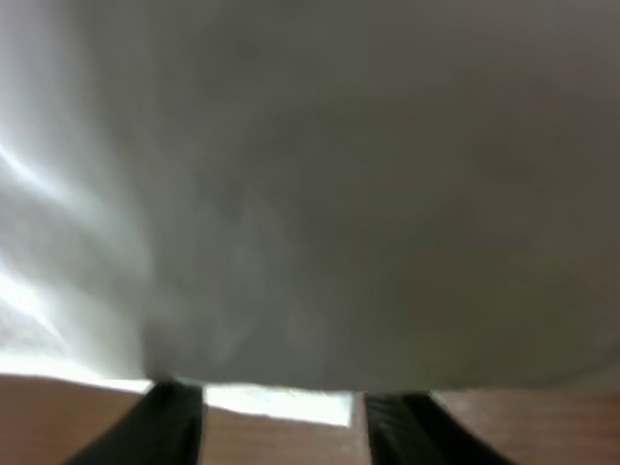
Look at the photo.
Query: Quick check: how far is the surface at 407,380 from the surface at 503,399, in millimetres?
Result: roughly 20mm
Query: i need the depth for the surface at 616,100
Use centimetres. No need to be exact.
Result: 6cm, roughly.
